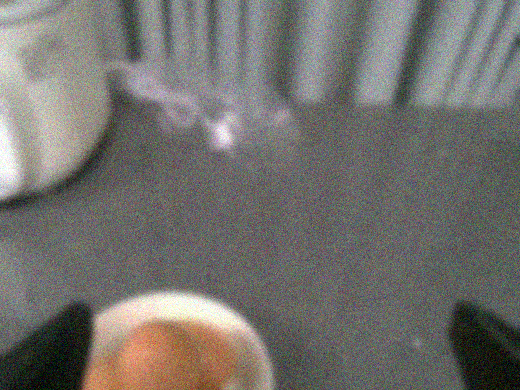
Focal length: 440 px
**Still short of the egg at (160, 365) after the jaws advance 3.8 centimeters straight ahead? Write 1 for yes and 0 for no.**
1

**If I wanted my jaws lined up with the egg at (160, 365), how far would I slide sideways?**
left 4 centimeters

